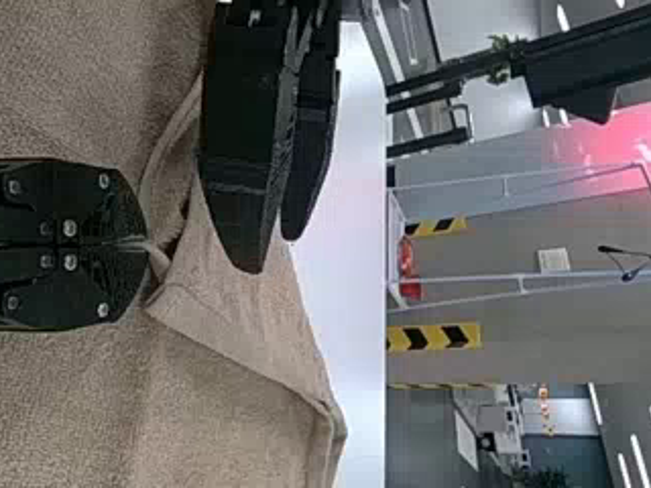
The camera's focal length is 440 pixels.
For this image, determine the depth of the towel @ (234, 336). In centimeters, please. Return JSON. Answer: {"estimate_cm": 25}
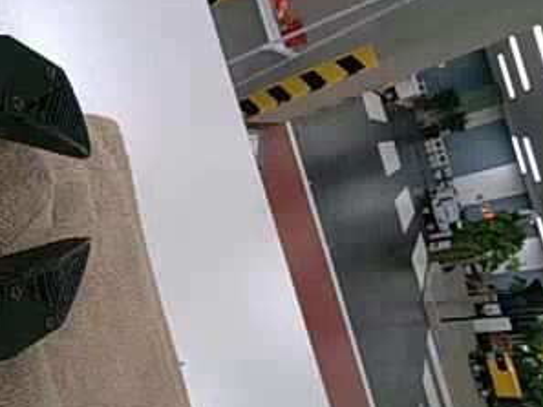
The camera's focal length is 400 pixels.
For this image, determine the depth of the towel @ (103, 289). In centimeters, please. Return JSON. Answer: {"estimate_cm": 23}
